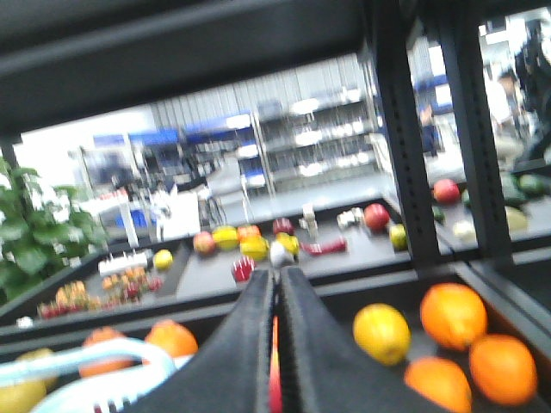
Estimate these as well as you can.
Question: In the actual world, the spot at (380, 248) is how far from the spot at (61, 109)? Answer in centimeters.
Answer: 100.3 centimetres.

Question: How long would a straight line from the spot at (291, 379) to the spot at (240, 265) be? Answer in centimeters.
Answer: 106.1 centimetres.

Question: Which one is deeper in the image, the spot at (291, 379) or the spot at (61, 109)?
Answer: The spot at (61, 109).

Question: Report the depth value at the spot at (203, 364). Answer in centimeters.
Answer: 7.3 centimetres.

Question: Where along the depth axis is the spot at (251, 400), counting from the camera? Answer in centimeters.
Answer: 6.1 centimetres.

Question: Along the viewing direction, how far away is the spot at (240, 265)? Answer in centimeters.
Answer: 113.2 centimetres.

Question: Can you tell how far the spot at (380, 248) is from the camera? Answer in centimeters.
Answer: 122.1 centimetres.

